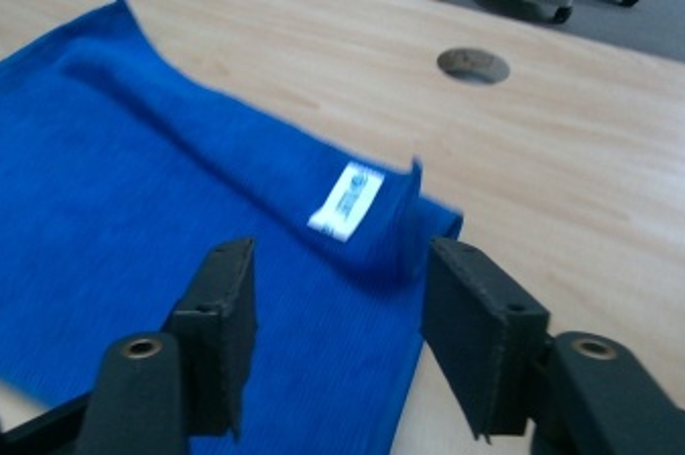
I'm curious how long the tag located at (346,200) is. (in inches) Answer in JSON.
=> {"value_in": 1.4}
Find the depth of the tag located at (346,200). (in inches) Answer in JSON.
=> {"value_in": 7.6}
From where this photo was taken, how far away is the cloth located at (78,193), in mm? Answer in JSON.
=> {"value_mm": 221}
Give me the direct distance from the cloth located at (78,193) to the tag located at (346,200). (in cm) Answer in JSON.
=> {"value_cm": 13.5}
